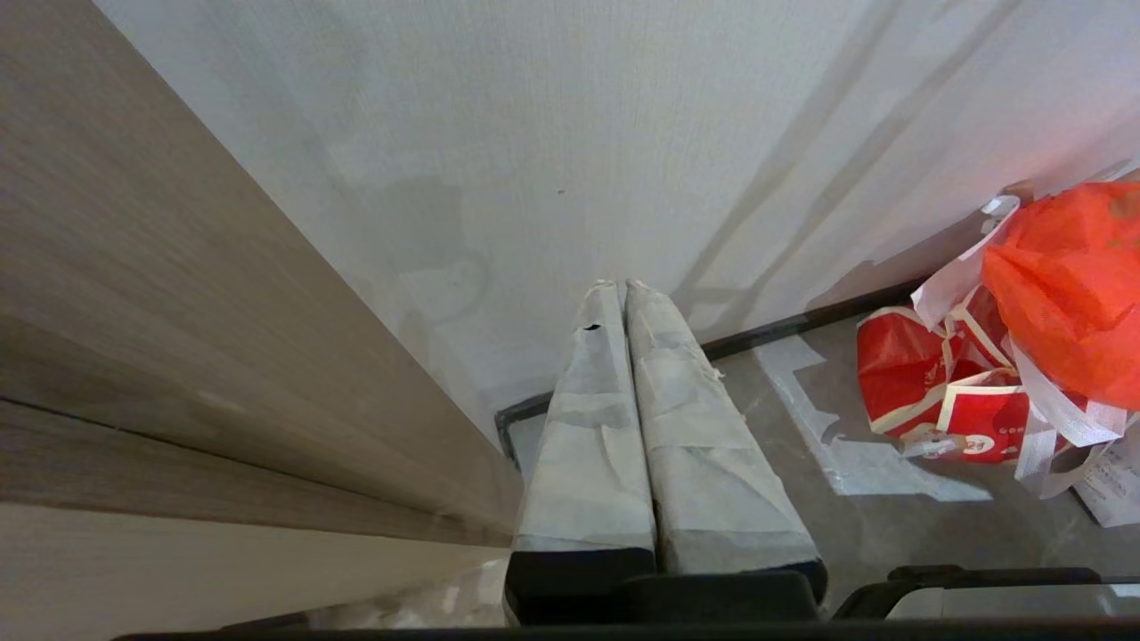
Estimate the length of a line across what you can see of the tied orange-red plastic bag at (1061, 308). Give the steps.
True size ≈ 17.1 cm
Edges: (1061, 193), (1061, 386)
Apparent size = 386 - 193 = 193 px
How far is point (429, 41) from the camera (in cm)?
21.9
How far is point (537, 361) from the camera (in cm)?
58.7
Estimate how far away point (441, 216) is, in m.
0.32
